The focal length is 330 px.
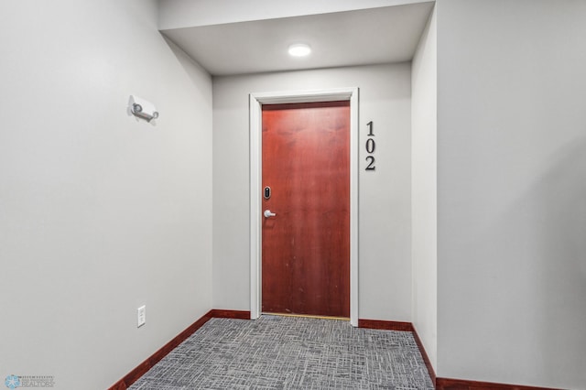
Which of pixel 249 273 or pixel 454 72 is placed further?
pixel 249 273

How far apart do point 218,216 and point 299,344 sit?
1.28 metres

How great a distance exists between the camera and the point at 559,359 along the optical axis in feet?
5.64

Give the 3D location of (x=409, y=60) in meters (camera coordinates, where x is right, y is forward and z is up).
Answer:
(0.93, 2.61, 1.07)

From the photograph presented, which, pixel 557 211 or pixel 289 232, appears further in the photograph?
pixel 289 232

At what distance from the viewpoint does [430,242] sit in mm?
1984

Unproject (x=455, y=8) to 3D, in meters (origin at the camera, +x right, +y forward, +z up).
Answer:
(0.90, 1.80, 1.03)

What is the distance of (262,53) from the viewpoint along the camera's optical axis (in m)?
2.47

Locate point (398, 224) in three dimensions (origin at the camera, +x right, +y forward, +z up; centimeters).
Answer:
(85, 264, -24)

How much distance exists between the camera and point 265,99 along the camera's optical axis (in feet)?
9.38

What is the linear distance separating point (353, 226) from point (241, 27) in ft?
5.52

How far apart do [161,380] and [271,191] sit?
5.30 ft

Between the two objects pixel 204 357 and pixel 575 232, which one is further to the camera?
pixel 204 357

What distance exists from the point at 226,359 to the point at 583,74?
2.63 m

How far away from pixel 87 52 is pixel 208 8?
0.85m

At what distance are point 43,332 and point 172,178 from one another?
1190mm

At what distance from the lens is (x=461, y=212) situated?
1814mm

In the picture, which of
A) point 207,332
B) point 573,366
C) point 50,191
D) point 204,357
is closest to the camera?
point 50,191

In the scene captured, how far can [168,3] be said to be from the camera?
6.94 feet

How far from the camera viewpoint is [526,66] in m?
1.75

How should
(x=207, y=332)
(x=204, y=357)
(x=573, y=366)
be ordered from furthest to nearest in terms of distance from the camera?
(x=207, y=332) > (x=204, y=357) > (x=573, y=366)

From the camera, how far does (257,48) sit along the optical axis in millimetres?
2381

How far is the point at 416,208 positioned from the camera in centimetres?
246
